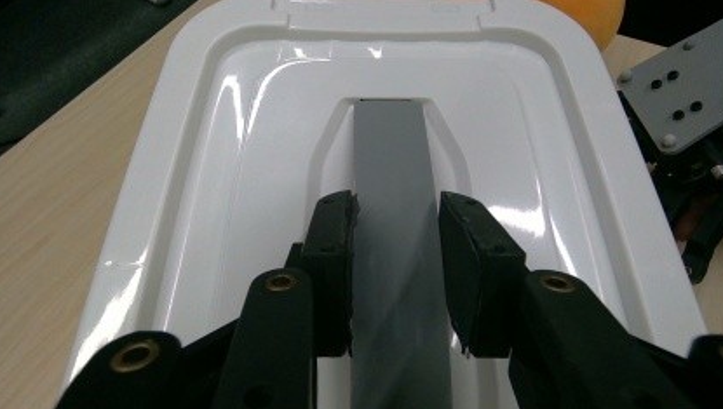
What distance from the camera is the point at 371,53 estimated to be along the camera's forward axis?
7.72 inches

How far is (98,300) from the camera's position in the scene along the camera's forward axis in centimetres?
11.5

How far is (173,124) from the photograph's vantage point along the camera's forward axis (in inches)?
6.56

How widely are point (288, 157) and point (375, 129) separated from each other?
0.152 ft

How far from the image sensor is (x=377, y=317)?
0.094 m

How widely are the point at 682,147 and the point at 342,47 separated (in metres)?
0.177

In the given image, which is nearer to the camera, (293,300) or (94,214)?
(293,300)

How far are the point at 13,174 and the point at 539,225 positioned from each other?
17.06 inches

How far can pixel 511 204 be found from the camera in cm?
16.1

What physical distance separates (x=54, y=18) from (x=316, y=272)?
83.36 inches

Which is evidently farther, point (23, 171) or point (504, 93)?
point (23, 171)

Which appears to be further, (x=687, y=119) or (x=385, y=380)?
(x=687, y=119)

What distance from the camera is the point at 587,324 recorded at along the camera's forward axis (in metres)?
0.060

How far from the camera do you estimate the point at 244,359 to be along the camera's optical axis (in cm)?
5.4

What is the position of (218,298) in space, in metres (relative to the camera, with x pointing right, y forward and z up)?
(-0.051, 0.136, -0.034)

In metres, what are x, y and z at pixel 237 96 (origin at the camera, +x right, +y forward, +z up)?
(-0.061, 0.186, 0.053)

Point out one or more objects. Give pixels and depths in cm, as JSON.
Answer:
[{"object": "grey handle", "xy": [391, 171], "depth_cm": 13.0}, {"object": "white lid", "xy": [211, 171], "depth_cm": 16.9}]

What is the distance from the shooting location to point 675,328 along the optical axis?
113mm
